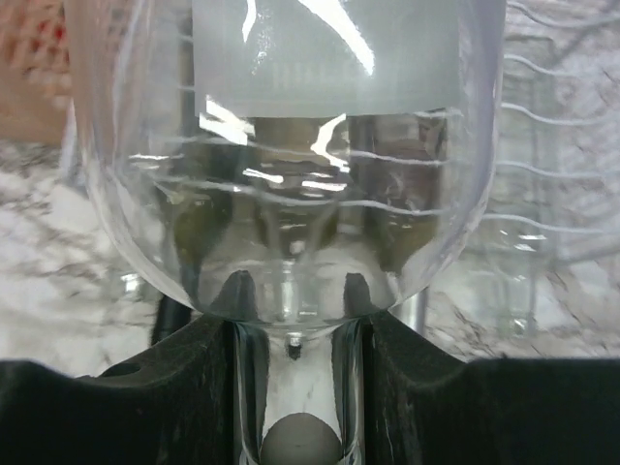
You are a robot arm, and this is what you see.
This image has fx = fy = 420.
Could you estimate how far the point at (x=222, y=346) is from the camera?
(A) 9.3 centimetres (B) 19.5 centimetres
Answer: (A) 9.3 centimetres
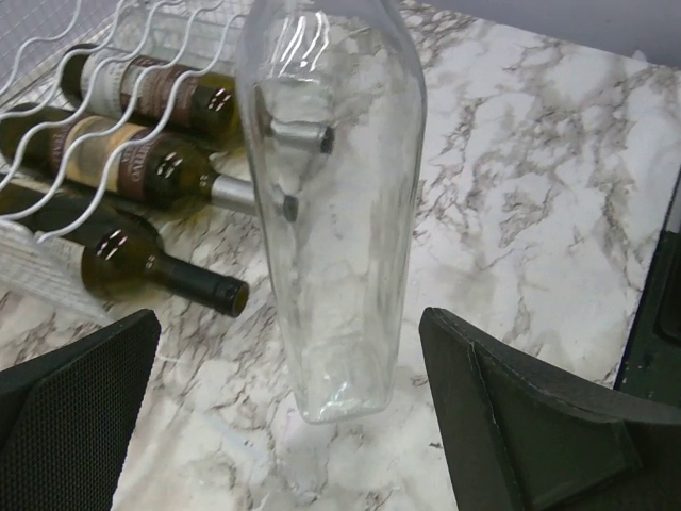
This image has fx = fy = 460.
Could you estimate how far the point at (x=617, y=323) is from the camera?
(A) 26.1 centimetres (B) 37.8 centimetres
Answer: (B) 37.8 centimetres
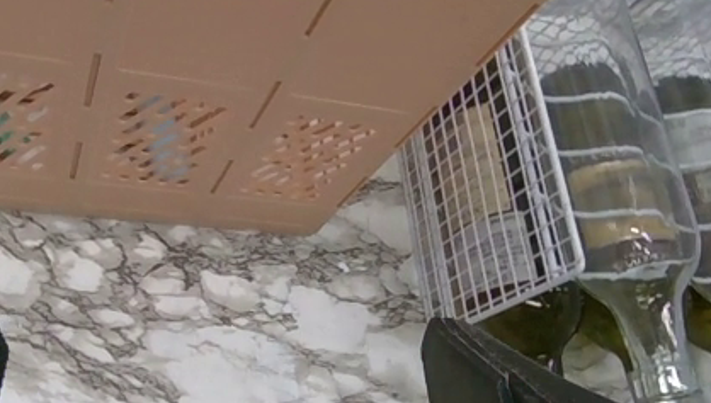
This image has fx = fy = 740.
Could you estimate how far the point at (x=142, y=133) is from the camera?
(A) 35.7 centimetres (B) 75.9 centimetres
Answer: (A) 35.7 centimetres
